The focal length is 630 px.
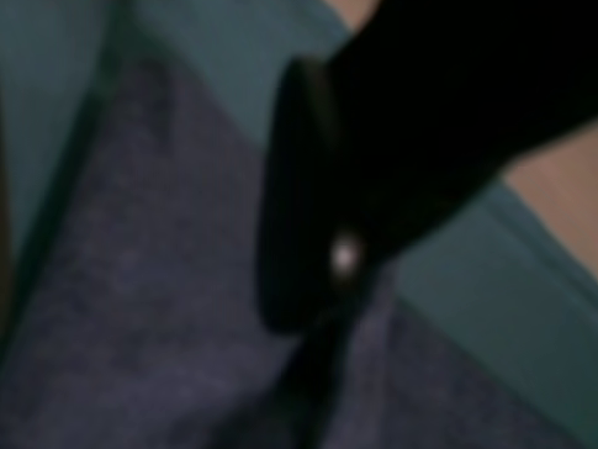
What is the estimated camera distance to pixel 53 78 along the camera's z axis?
17.3 cm

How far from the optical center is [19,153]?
0.15 m

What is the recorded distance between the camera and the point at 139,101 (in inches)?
7.40

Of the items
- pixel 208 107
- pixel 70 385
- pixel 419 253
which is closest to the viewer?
pixel 70 385

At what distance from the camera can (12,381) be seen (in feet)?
0.41

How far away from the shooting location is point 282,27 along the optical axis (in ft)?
0.92

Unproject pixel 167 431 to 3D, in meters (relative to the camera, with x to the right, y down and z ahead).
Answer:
(-0.030, 0.051, 0.151)

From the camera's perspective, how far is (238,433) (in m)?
0.17

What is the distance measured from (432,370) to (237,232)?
93 mm

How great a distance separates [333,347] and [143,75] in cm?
10.5

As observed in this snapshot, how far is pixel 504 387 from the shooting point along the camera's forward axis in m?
0.28

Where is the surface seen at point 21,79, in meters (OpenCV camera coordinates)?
(-0.075, -0.041, 0.164)

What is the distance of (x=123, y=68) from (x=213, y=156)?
41mm

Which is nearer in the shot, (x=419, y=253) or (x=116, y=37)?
(x=116, y=37)

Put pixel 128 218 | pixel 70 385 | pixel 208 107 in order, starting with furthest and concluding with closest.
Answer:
pixel 208 107 → pixel 128 218 → pixel 70 385

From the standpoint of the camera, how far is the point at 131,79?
19.0 centimetres

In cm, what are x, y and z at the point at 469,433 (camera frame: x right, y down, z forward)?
(5.5, 7.1, 24.8)

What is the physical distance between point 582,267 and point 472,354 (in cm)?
13.9

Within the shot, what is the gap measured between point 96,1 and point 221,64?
55mm

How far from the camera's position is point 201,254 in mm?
184

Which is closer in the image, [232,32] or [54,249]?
[54,249]

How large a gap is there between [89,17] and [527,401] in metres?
0.22
